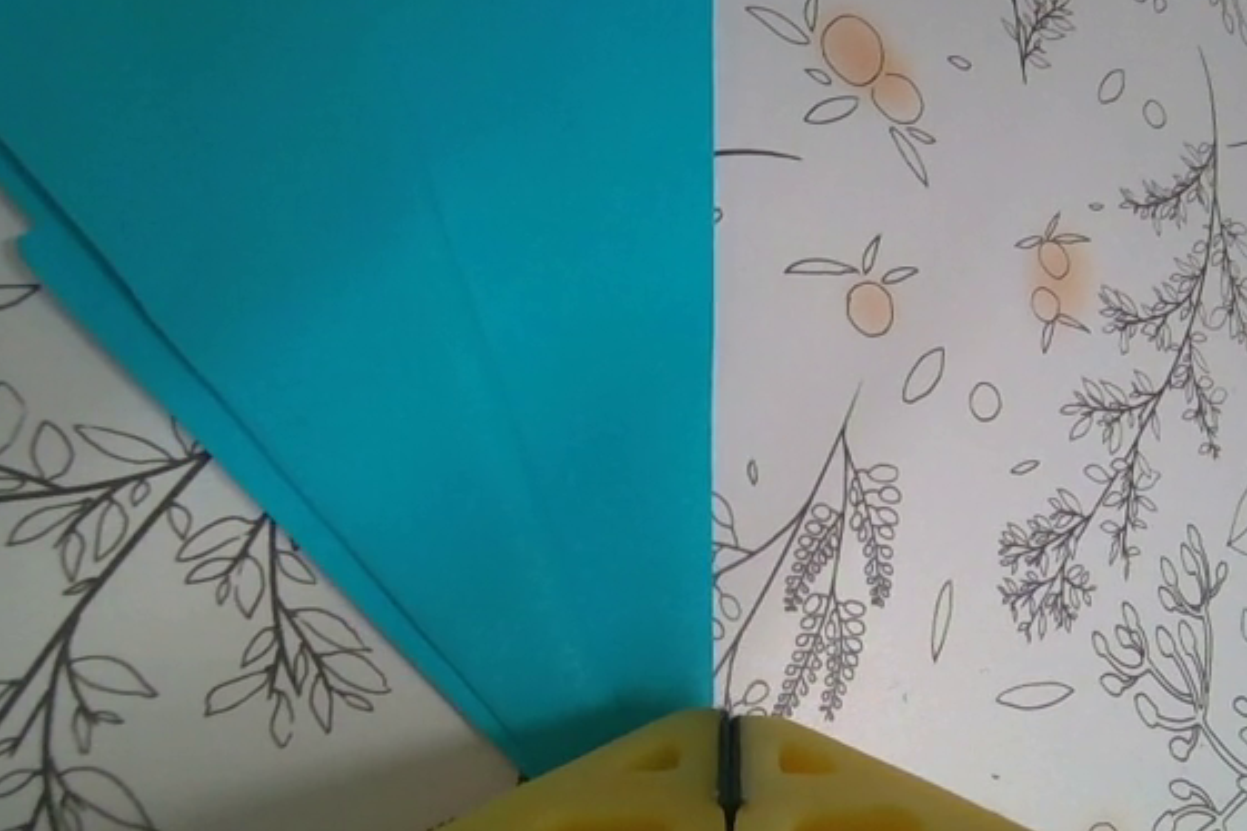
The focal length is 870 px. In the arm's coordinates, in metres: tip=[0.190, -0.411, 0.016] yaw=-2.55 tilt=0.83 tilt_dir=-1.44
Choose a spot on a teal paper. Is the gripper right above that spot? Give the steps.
Teal paper: at (370, 187)
Where the gripper would land: (710, 759)
Gap right in the image ≈ -0.042 m
Gap up in the image ≈ 0.060 m
Image right, in the arm's axes = (cos(yaw), sin(yaw)) = (cos(-2.55), sin(-2.55)) = (-0.830, -0.558)
Image up, in the arm's axes = (-sin(yaw), cos(yaw)) = (0.558, -0.830)
Move = gap right × image right + gap up × image up = -0.042 × (-0.830, -0.558) + 0.060 × (0.558, -0.830) = (0.068, -0.026) m
Goal = tip + move = (0.190, -0.411) + (0.068, -0.026) = (0.258, -0.437) m
Distance to move = √(0.068² + (-0.026)²) = 0.073 m
Lined up (within 0.02 m)? 0.073 ≥ 0.02, so no
